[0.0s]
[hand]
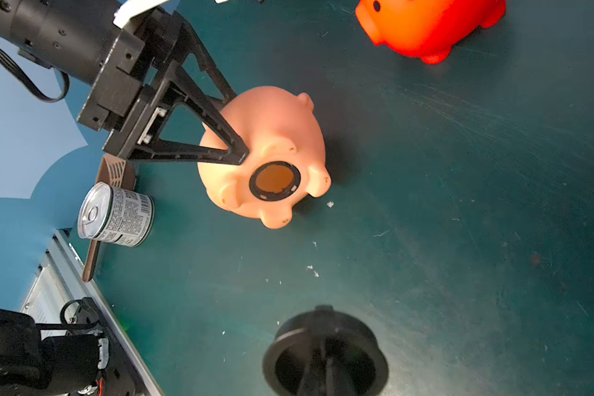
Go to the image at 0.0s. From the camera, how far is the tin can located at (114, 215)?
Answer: 0.419 m
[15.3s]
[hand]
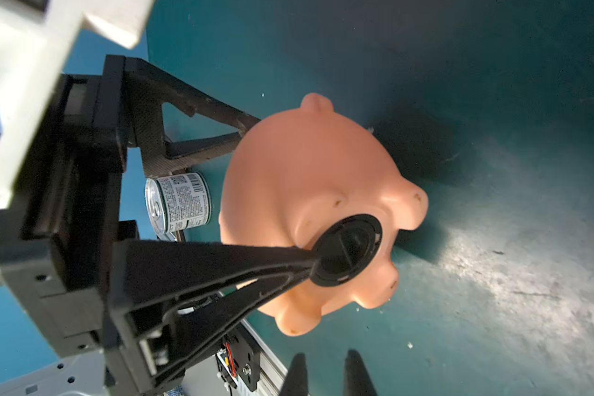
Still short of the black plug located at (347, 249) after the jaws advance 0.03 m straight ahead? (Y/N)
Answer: Y
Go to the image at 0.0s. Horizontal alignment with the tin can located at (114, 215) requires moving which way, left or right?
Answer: left
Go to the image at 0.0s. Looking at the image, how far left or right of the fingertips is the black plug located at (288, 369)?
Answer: left by 0.010 m
